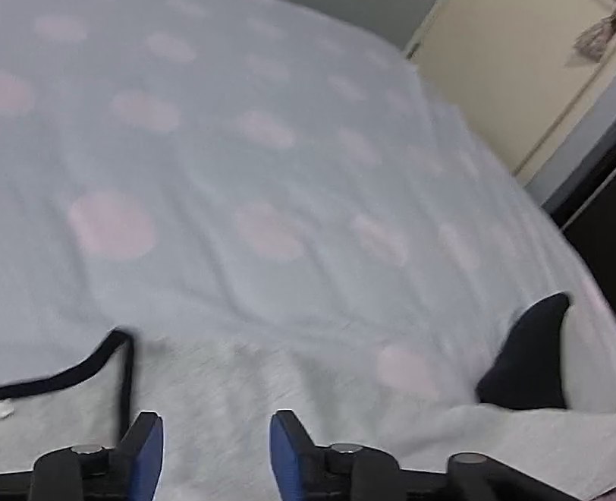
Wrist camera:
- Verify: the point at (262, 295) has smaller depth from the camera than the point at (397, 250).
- Yes.
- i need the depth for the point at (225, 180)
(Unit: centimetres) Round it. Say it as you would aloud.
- Forty-nine centimetres.
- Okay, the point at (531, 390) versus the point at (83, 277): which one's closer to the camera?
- The point at (83, 277).
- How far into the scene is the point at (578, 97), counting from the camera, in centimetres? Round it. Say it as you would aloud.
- One hundred fifty-two centimetres.
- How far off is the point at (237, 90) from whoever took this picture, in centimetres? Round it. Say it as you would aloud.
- Sixty-three centimetres.
